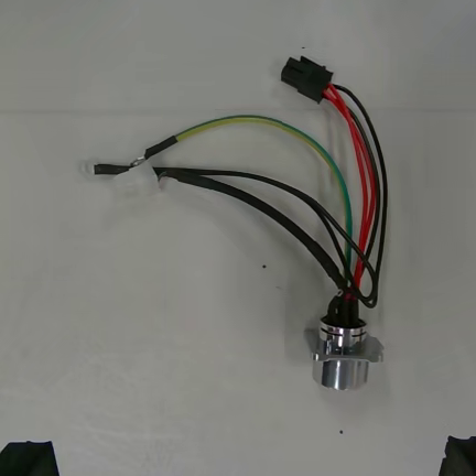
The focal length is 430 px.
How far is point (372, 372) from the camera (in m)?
0.215
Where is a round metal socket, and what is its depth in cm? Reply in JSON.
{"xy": [345, 358], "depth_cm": 19.4}
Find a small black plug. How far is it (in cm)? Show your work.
Pixel: (306, 76)
Opposite edges: (284, 66), (327, 87)
Size in the image = sqrt((327 - 284)^2 + (87 - 66)^2) = 48 px
Real size: about 2.5 cm
Depth = focal length * real size / size in the image = 430 * 2.5 / 48 = 22.4 cm
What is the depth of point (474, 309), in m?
0.219
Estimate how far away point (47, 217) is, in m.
0.224
